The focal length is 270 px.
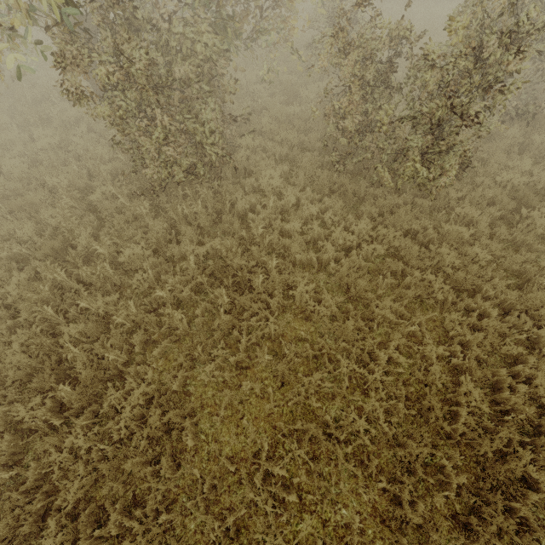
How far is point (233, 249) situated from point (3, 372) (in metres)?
4.58

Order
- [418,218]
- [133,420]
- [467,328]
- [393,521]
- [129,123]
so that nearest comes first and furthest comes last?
[393,521] → [133,420] → [467,328] → [129,123] → [418,218]

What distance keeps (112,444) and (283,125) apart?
27.6 ft

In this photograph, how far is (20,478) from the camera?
4.24 m

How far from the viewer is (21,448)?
4.43 m

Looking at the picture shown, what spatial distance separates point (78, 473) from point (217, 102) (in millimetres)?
7764

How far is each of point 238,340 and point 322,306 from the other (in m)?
1.73

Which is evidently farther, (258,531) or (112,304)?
(112,304)

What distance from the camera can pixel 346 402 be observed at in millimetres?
4664

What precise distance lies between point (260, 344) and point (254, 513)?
2.48 meters

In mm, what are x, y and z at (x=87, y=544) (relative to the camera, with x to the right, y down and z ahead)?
(-2467, 3623, 3629)

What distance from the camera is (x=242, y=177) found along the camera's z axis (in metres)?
7.82

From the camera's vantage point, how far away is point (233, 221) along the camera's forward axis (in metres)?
6.70

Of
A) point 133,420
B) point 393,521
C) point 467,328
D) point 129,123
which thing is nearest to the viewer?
point 393,521

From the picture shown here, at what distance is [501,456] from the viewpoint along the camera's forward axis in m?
4.20

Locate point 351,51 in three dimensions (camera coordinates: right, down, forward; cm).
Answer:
(159, -446, 550)

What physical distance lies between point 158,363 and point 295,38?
46.5ft

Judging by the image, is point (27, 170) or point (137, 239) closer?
point (137, 239)

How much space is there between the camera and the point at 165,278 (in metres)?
5.86

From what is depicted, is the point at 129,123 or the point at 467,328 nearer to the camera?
the point at 467,328

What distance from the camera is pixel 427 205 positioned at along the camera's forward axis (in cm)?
654

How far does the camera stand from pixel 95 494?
162 inches

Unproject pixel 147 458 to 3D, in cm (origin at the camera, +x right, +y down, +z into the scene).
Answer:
(-190, 283, 415)
